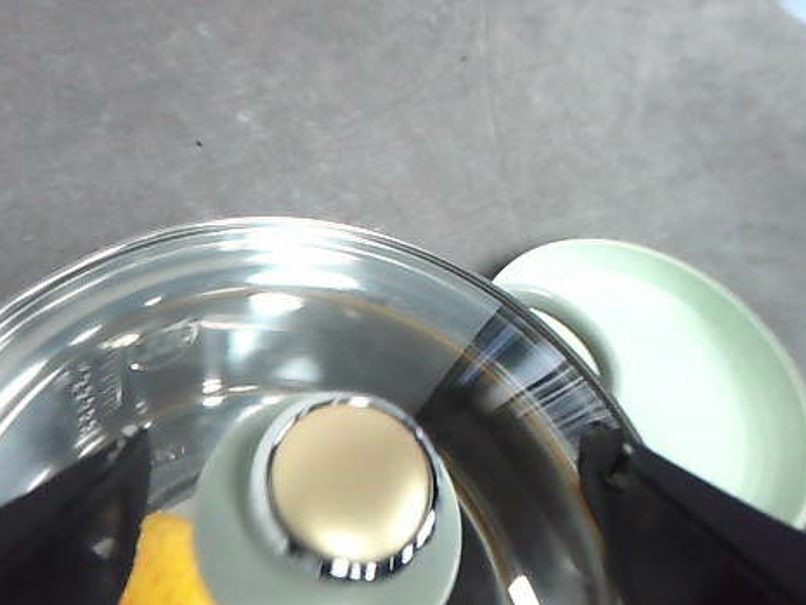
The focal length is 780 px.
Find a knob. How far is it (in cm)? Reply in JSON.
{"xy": [345, 526], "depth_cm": 17.7}
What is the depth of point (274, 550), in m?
0.17
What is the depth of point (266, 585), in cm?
19.0
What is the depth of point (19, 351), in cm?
24.4
